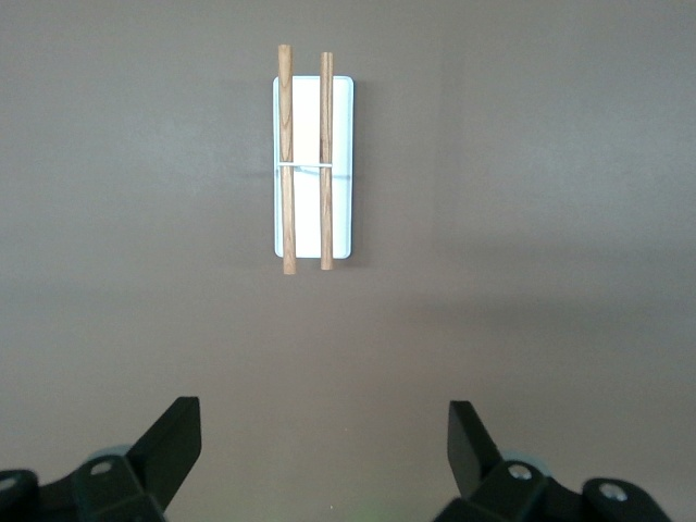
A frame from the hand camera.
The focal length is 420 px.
Please tell me the depth of the spot at pixel (431, 70) as seen from the camera.
1: 17.0 cm
2: 55.1 cm
3: 99.1 cm
4: 30.7 cm
2: 55.1 cm
Need depth of the spot at pixel (157, 265) from the camera.
1: 60.6 cm
2: 120.7 cm
1: 60.6 cm
How much is the distance from the spot at pixel (464, 220) to the spot at pixel (243, 462)?
1: 30.8 cm
2: 49.9 cm
3: 80.7 cm
2: 49.9 cm
the depth at the spot at pixel (464, 220)?
1: 58.3 cm
2: 30.1 cm
3: 113.0 cm
1: 58.3 cm
From where the camera is, is the spot at pixel (243, 462) the more distant one compared to the spot at pixel (183, 452)?
1: No
2: Yes
2: Yes
How far is the spot at pixel (225, 153) from where the picture was taken?
1: 35.9 cm
2: 57.7 cm
2: 57.7 cm
Give me the depth of the spot at pixel (70, 364).
1: 353.9 cm
2: 112.5 cm
3: 63.4 cm
4: 199.5 cm
3: 63.4 cm
